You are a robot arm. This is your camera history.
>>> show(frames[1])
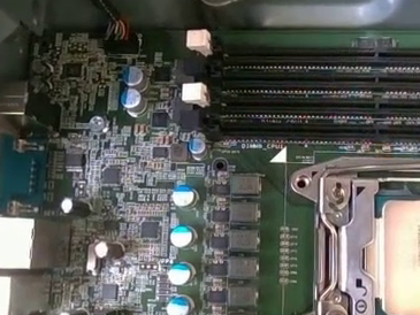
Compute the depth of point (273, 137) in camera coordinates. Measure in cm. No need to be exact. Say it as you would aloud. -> eighteen centimetres
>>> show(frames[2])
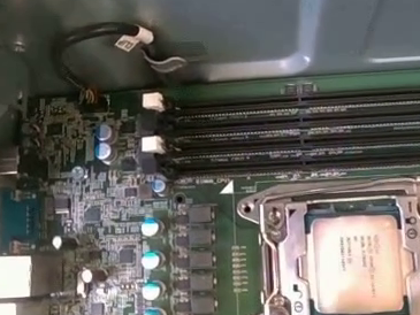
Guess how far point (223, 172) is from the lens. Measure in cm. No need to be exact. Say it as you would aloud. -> twenty-one centimetres
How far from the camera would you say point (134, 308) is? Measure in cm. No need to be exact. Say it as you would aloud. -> twenty-one centimetres
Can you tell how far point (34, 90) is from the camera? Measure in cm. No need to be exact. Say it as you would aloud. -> twenty-three centimetres
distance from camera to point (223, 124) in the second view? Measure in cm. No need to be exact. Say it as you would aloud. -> twenty-two centimetres
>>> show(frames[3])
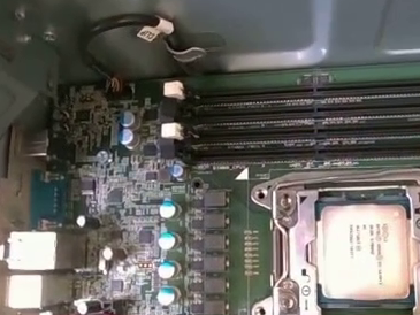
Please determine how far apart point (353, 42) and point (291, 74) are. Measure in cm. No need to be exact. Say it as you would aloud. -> four centimetres
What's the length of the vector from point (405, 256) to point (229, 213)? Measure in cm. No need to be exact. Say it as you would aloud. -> eight centimetres
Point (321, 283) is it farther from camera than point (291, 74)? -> no
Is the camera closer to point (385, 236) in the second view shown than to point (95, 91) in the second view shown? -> yes
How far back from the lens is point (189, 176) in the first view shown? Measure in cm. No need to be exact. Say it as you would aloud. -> eighteen centimetres
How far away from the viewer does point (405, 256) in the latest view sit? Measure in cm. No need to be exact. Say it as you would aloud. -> nineteen centimetres
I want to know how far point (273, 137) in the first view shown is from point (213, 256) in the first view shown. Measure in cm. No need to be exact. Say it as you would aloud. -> five centimetres
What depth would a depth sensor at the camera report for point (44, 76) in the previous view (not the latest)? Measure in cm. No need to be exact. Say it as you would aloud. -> twenty-two centimetres
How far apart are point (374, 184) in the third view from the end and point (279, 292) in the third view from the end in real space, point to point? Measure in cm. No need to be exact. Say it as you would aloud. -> five centimetres
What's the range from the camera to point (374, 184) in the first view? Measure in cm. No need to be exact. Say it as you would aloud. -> sixteen centimetres
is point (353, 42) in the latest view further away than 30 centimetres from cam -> no
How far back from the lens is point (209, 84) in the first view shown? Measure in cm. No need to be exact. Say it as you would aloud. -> seventeen centimetres
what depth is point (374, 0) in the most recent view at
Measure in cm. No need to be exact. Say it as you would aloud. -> seventeen centimetres
